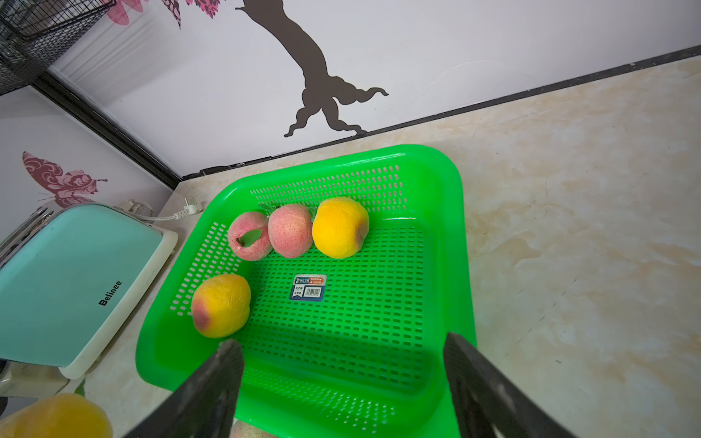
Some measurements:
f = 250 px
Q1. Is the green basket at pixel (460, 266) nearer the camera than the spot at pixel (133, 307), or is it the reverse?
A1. I'd say the green basket at pixel (460, 266).

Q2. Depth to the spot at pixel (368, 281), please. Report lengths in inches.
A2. It's roughly 12.6 inches from the lens.

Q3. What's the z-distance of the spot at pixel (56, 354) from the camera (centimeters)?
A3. About 40.9 centimeters.

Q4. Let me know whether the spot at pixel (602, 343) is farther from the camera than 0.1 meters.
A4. yes

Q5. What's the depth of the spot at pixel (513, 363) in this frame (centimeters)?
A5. Estimated at 22.0 centimeters.

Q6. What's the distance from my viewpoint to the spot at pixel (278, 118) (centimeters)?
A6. It's about 55.3 centimeters away.

